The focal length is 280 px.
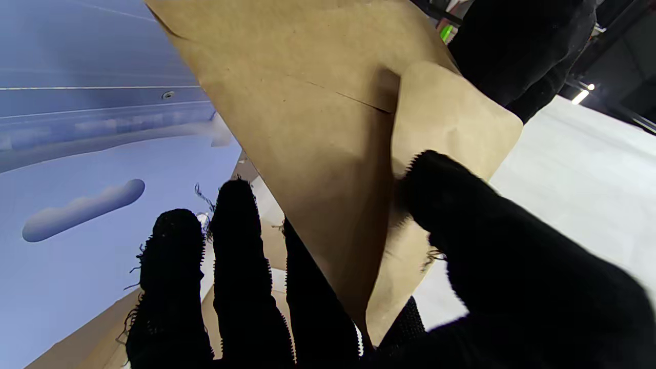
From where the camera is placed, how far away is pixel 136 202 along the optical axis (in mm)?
274

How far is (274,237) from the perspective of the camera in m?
0.520

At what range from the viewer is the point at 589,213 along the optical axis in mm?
634

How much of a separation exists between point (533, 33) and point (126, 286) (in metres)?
0.457

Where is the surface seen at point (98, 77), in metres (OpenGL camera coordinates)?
(-0.156, 0.075, -0.193)

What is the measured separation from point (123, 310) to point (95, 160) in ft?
0.975

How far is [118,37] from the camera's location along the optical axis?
0.626ft

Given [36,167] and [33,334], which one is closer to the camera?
[36,167]

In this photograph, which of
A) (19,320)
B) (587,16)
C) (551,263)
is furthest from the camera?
(19,320)

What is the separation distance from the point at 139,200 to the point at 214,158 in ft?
0.291

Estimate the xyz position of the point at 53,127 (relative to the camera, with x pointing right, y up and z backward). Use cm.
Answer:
(-18.2, 3.8, -18.7)

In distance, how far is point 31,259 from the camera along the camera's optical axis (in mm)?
204

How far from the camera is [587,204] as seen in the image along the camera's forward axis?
649 mm

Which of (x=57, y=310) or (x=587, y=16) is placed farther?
(x=57, y=310)

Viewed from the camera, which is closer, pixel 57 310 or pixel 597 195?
pixel 57 310

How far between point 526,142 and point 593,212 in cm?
22.8

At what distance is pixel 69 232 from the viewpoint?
224mm

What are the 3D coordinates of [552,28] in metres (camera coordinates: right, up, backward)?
(0.140, 0.095, -0.169)

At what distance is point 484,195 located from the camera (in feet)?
0.225

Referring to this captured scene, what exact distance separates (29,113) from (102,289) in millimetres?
206

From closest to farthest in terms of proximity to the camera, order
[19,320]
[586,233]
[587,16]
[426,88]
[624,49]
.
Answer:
[426,88]
[587,16]
[19,320]
[586,233]
[624,49]

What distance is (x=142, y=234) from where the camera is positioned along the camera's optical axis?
30.5 cm

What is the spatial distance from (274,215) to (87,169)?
35.5 centimetres
